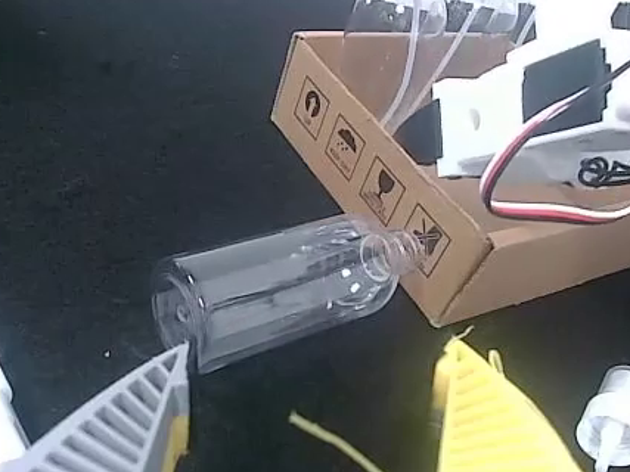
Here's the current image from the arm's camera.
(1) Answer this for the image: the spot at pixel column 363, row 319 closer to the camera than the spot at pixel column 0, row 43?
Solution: Yes
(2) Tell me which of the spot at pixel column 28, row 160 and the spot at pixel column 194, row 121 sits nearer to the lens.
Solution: spot at pixel column 28, row 160
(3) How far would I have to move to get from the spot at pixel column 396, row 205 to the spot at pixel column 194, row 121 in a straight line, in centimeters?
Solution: 13
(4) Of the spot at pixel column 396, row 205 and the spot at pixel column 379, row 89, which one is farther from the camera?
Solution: spot at pixel column 379, row 89
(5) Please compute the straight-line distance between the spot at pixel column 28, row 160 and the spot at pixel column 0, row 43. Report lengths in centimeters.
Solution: 10
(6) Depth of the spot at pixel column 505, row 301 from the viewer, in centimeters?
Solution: 32
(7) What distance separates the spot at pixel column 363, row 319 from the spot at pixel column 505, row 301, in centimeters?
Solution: 7
